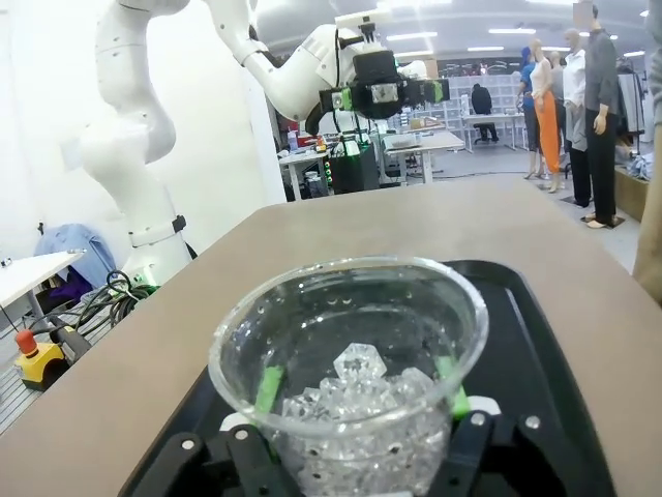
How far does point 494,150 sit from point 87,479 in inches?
246.19

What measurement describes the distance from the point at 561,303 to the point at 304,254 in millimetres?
331

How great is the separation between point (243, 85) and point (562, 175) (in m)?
3.368

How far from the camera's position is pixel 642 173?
89.07 inches

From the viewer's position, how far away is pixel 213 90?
1.525 metres

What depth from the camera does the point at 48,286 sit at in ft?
6.643

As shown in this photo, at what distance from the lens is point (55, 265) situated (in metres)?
0.834

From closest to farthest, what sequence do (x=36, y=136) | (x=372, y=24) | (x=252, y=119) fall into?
(x=372, y=24) → (x=252, y=119) → (x=36, y=136)

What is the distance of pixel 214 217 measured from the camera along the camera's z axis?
5.830ft

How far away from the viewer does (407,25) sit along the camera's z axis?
4.919 m

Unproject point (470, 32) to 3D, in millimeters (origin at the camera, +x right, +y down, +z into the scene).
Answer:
(2186, -3586, 4777)

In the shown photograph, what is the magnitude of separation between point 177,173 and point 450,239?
1.616 m

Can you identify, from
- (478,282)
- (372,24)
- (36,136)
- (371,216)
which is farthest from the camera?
(36,136)

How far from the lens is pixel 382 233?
532mm

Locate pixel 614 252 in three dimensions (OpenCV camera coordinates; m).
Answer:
(1.914, -0.055, 1.980)

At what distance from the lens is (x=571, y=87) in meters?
2.592

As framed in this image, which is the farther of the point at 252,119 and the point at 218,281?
the point at 252,119

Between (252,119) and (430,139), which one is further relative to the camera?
(430,139)

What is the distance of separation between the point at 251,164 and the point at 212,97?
373 mm

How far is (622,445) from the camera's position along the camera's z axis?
0.146m

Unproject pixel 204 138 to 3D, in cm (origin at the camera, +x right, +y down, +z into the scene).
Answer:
(-60.4, -57.8, 162.1)

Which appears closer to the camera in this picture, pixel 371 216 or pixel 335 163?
pixel 371 216

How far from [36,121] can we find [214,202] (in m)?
1.615
